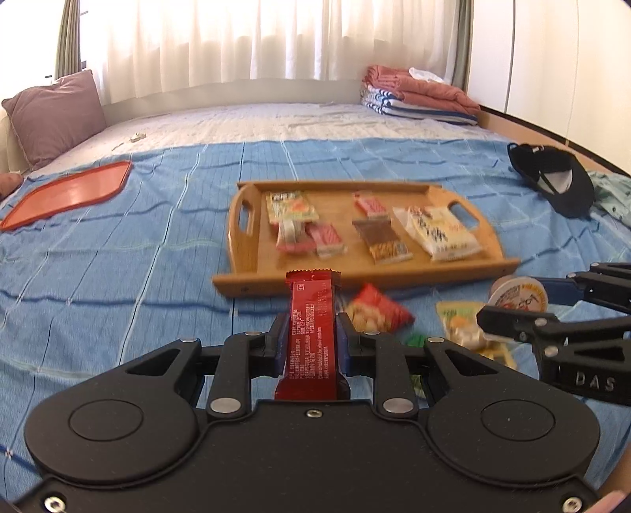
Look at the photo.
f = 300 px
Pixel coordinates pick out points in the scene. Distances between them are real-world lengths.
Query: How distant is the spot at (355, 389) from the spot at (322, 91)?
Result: ~163.1 centimeters
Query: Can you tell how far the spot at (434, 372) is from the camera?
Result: ~8.0 centimeters
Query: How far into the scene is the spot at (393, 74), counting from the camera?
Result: ~136.8 centimeters
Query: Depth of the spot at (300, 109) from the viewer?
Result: ~131.5 centimeters
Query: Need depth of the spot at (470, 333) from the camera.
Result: ~23.6 centimeters
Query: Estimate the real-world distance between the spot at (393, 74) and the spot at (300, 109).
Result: ~57.4 centimeters
